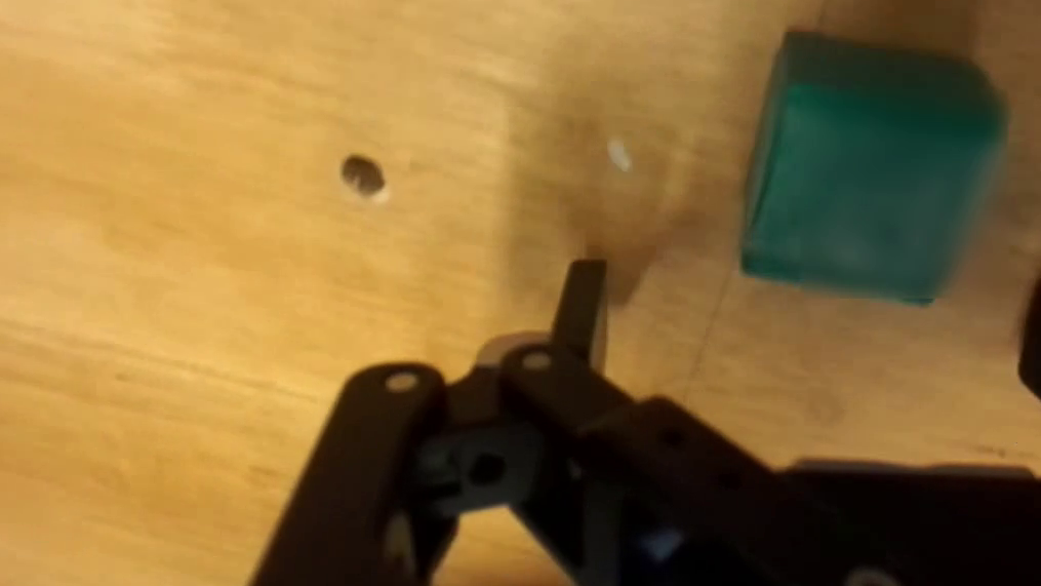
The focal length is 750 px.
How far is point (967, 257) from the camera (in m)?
0.147
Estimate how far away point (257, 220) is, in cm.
15.9
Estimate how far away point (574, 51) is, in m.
0.136
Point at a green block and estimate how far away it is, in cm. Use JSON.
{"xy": [871, 179], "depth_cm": 11.3}
